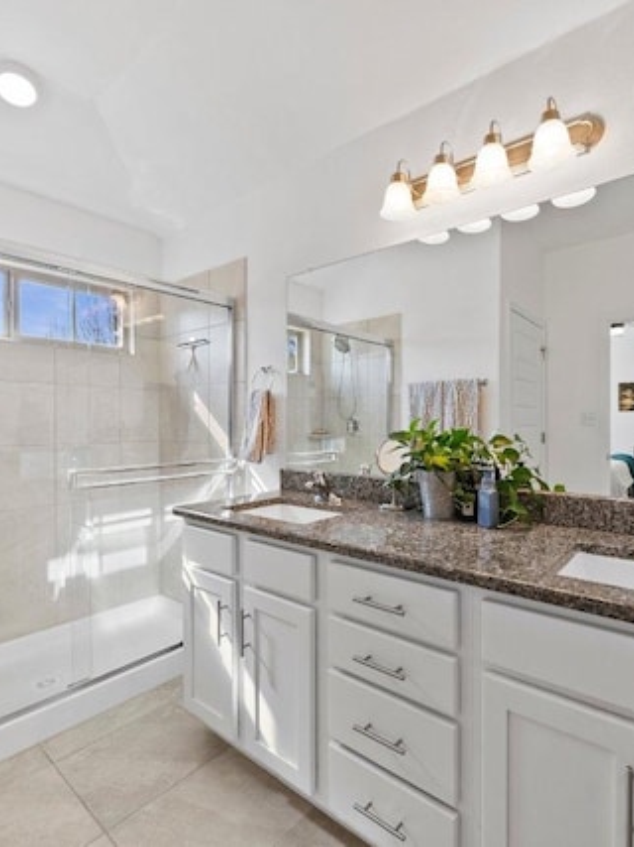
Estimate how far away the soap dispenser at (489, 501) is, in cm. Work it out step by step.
Opposite edges: (488, 467), (488, 529)
Real span ≈ 19.3 cm
Span in the image = 529 - 467 = 62 px
Focal length ≈ 490 px
Depth = focal length · real span / span in the image = 490 · 19.3 / 62 = 152.5 cm
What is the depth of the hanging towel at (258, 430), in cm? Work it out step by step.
Opposite edges: (270, 389), (255, 462)
Real span ≈ 37.4 cm
Span in the image = √((270 - 255)² + (462 - 389)²) = 75 px
Depth = focal length · real span / span in the image = 490 · 37.4 / 75 = 244.3 cm
